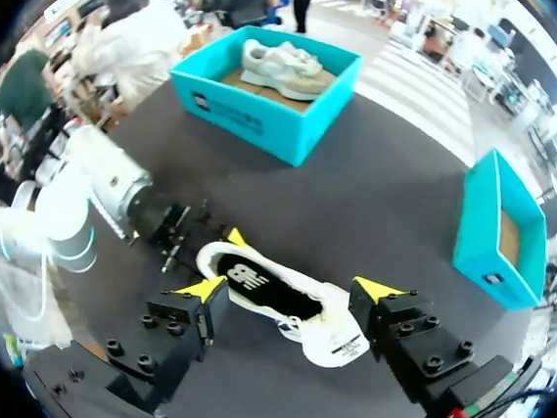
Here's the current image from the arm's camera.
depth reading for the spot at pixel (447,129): 148.2cm
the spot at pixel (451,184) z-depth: 39.6cm
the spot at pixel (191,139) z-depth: 44.7cm
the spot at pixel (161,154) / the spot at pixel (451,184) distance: 74.7cm
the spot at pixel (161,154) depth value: 43.7cm
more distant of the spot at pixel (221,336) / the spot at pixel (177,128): the spot at pixel (177,128)
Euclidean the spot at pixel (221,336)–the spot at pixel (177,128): 48.7cm
